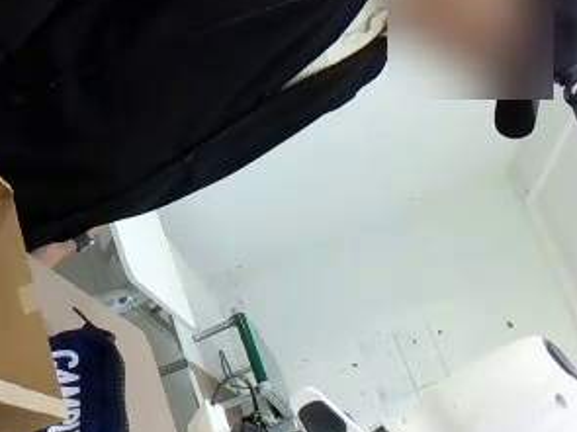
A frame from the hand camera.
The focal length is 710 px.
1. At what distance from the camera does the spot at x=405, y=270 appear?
3.916 m
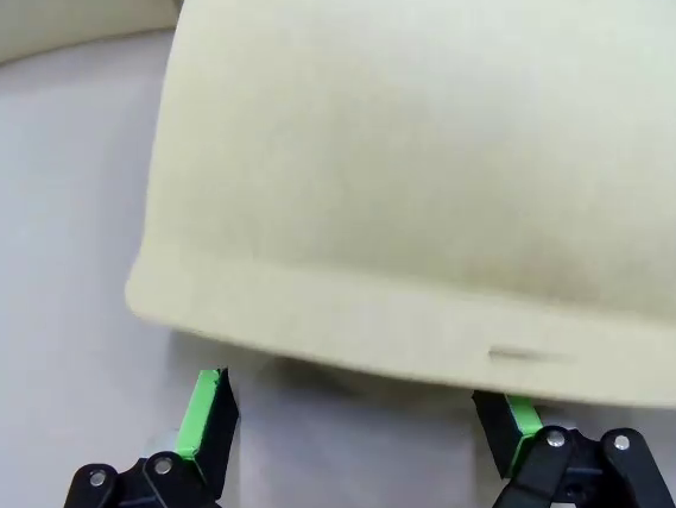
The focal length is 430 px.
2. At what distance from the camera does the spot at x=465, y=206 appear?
0.110 m
